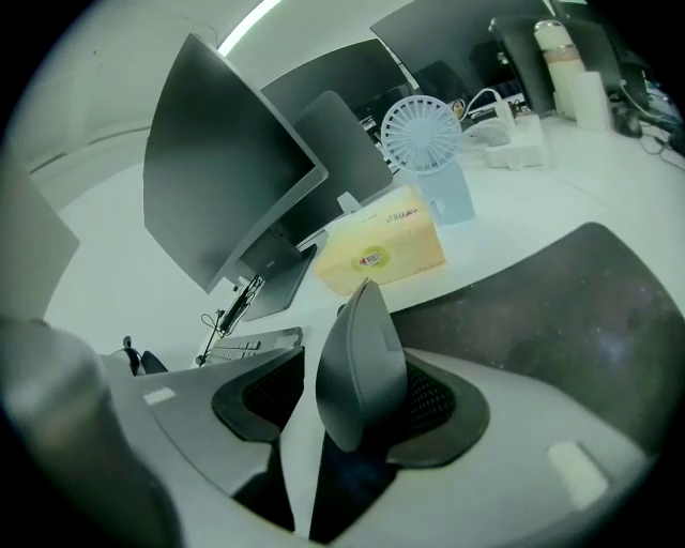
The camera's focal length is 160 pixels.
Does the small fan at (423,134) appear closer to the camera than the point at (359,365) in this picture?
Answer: No.
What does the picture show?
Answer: A fisheye view from a gripper over a white desk with monitors, a light blue fan, a yellow package and a dark patterned mat.
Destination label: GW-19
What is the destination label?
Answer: The destination label is GW-19.
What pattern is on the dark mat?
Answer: The dark mat has a starry, space-like pattern with small bright specks.
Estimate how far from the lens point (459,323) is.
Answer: The camera is 9.0 centimeters from point (459,323).
